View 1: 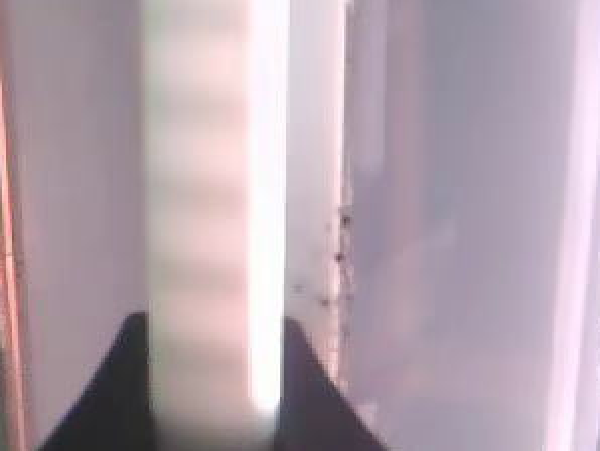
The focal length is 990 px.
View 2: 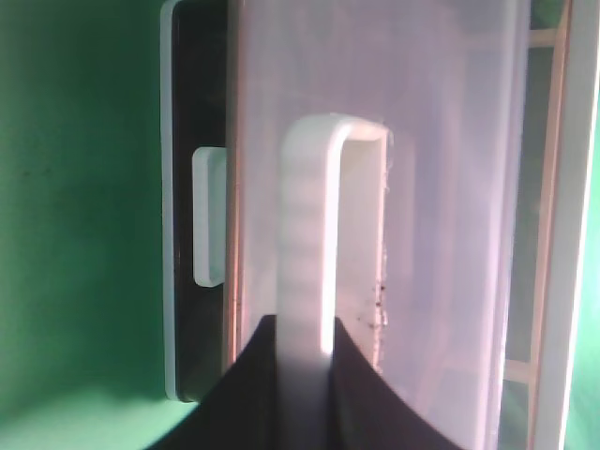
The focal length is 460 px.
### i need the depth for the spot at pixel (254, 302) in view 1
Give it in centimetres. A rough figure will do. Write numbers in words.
nine centimetres

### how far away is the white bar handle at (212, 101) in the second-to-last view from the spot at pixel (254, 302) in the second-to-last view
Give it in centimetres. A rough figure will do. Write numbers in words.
two centimetres

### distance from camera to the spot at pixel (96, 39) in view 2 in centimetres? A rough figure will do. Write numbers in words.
thirty-three centimetres

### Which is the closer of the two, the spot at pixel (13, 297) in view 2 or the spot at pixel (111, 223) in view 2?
the spot at pixel (13, 297) in view 2

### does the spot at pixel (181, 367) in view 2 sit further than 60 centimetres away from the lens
no

